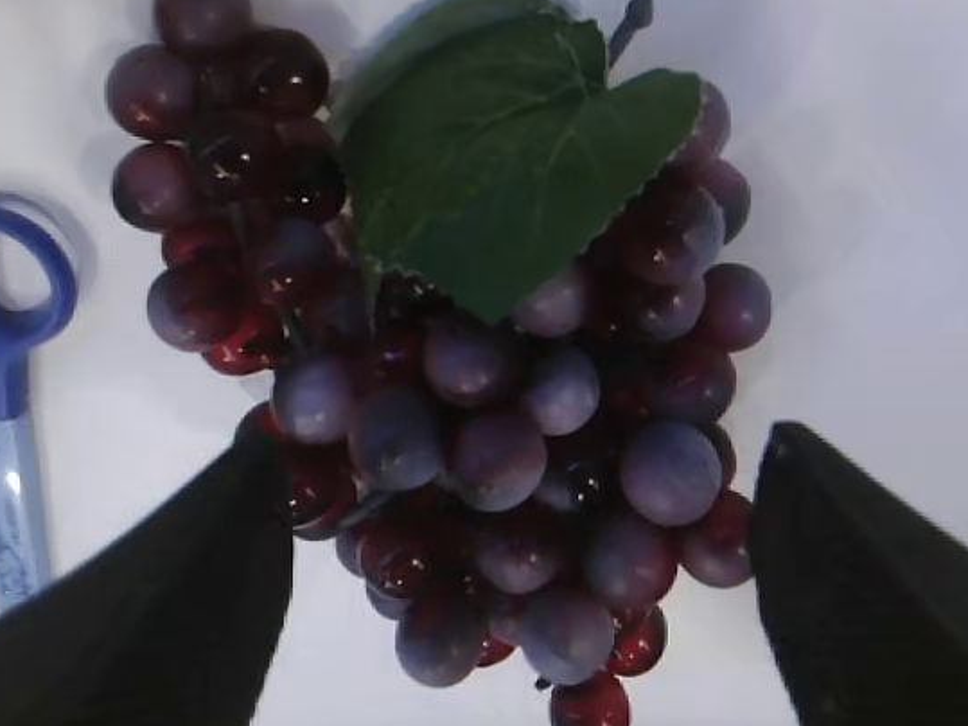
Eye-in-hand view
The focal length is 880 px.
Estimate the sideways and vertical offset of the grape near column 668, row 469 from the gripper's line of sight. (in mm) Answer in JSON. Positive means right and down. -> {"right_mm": 28, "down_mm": 27}
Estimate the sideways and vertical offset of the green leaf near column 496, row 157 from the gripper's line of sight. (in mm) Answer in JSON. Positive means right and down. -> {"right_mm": -3, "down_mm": -30}
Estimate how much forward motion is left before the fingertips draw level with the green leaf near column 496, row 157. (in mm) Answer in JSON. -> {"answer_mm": 38}
